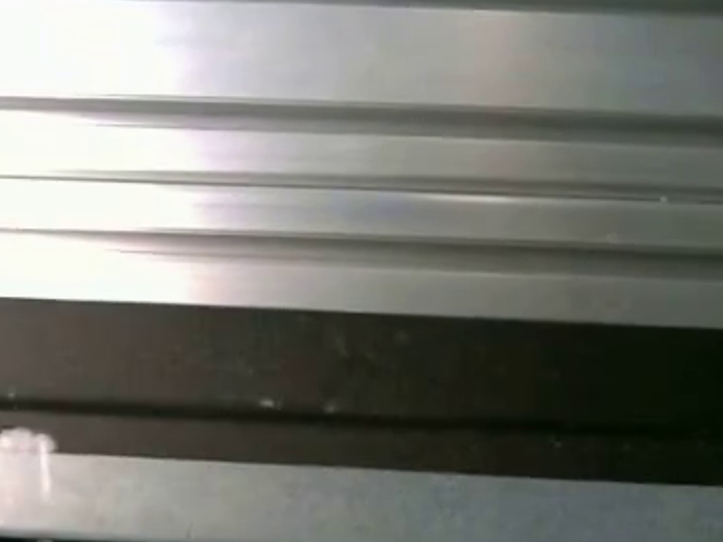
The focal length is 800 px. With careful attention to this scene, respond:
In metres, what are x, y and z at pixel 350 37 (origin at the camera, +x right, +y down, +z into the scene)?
(-0.003, -0.070, 0.250)

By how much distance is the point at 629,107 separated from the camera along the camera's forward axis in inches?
9.34

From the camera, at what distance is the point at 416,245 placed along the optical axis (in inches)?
9.46

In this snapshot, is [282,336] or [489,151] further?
[489,151]

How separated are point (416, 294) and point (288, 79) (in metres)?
0.076

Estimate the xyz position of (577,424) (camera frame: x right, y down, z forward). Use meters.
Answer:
(0.016, 0.012, 0.058)

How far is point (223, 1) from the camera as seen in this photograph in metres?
0.256

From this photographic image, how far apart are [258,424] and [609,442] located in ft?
0.088

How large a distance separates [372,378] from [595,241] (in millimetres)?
187

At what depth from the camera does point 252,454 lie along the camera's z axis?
61 mm

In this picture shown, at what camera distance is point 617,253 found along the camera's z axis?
0.233 meters

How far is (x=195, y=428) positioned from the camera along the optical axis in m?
0.061

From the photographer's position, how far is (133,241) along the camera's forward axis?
0.248 meters

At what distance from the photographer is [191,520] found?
0.199ft

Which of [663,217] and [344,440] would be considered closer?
[344,440]

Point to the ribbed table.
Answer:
[442, 65]
